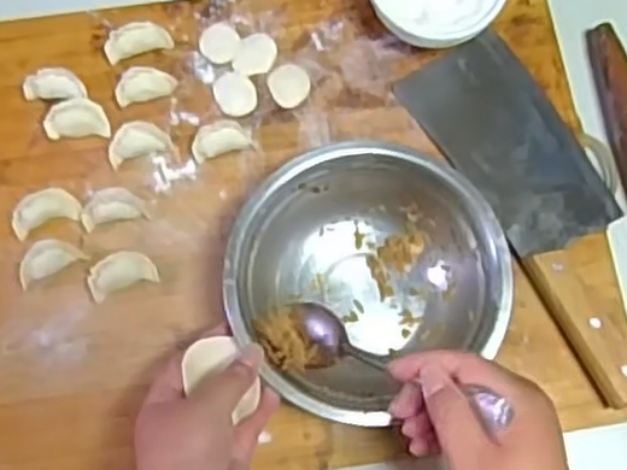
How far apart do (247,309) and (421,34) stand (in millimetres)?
230

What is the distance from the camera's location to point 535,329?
58.1cm

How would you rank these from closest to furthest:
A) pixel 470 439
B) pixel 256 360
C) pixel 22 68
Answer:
pixel 470 439, pixel 256 360, pixel 22 68

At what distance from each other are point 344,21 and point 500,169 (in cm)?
16.2

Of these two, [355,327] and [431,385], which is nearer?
[431,385]

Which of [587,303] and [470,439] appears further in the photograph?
[587,303]

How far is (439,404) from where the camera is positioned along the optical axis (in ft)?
1.421

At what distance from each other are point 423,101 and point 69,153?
25.8 cm

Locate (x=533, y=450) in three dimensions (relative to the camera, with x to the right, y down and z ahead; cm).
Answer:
(10.8, 10.5, 41.7)

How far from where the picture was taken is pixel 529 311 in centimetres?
58.2

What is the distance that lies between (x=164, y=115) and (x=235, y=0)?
10.6cm

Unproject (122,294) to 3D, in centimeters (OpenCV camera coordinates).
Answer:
(-13.0, 4.1, 57.3)

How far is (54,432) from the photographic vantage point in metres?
0.553

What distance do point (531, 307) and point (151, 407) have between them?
10.41 inches

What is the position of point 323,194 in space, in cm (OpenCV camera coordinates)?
(0.7, -2.7, 56.7)

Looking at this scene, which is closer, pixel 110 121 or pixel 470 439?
pixel 470 439

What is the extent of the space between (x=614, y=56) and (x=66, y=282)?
1.407ft

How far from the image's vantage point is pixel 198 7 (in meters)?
0.633

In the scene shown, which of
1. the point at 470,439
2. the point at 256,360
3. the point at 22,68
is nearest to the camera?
the point at 470,439

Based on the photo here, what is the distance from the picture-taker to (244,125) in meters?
0.604

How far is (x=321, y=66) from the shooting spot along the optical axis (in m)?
0.625

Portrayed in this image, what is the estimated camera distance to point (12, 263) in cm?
57.7

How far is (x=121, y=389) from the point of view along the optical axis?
1.846 feet
